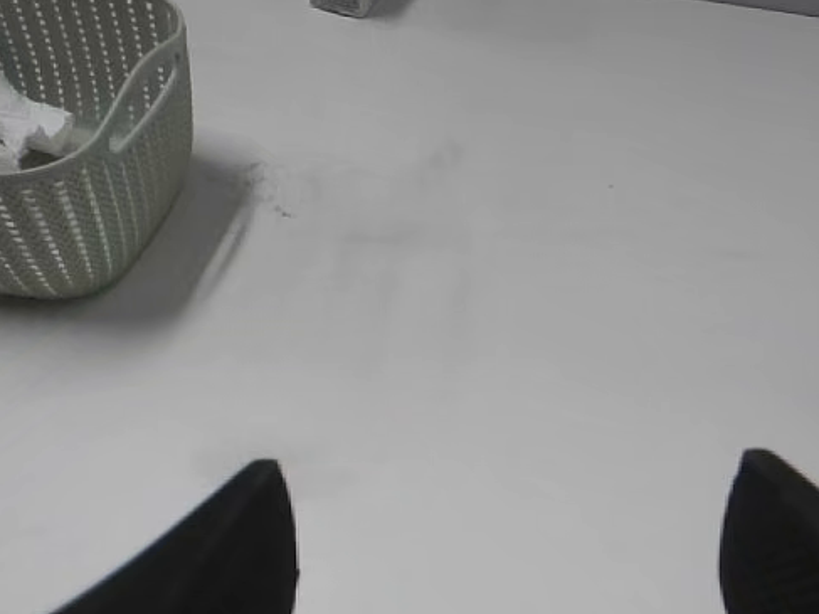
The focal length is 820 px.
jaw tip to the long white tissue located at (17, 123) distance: 18 in.
